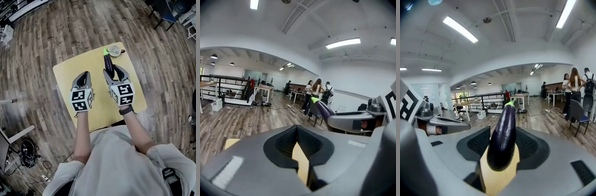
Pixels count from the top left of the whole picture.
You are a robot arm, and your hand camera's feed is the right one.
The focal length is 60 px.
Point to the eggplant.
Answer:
(503, 134)

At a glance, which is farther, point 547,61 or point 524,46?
point 524,46

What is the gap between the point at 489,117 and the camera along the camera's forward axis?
247.7 cm

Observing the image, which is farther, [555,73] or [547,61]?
[555,73]

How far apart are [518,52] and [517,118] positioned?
9.152 feet

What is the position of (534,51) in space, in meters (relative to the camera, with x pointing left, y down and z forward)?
(-1.519, -2.049, 1.798)

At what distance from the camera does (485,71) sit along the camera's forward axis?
2.732 meters

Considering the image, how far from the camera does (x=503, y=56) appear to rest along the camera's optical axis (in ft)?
7.689

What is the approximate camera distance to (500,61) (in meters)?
2.421

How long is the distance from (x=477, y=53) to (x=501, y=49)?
4.592 feet

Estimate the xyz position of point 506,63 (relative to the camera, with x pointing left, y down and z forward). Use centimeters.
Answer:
(-35.7, -152.4, 233.2)

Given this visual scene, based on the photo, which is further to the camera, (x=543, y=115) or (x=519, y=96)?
(x=519, y=96)

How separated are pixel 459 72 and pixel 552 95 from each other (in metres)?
7.100

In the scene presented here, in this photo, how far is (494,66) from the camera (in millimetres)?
2559

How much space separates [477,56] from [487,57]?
2.089ft

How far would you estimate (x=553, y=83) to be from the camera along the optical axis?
3.518 metres

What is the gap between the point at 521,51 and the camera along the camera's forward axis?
6.611 feet

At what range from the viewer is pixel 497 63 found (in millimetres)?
2476
